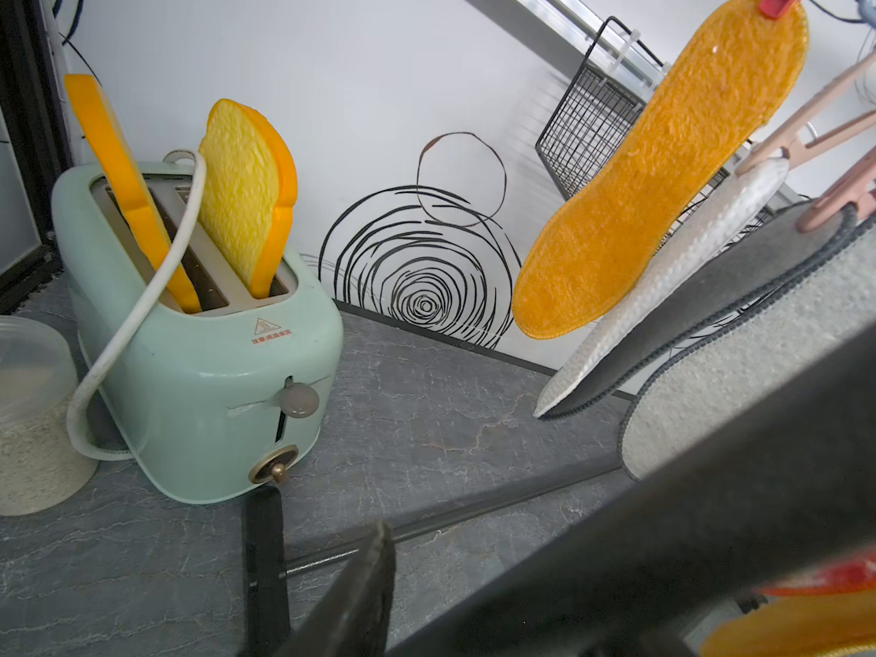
Ignoring left-right and up-down, how far ahead of the fingers along the gripper's axis is the mint-green toaster in cm? A rough figure will do.
=> 12 centimeters forward.
Is the mint-green toaster on the gripper's right or left side?
=> Looks like left.
